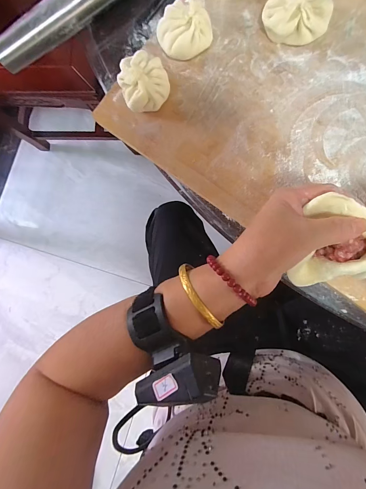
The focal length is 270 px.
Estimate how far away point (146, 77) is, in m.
0.266
